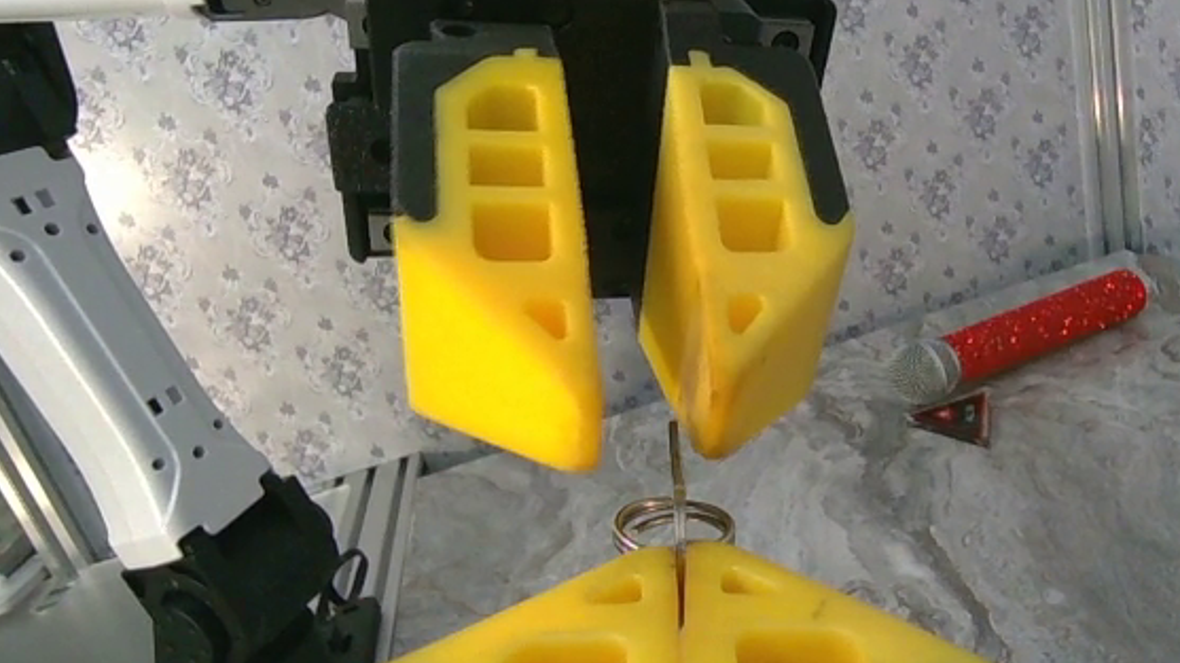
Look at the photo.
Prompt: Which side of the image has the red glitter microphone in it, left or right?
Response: right

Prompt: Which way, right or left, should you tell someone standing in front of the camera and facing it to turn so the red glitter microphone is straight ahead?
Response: left

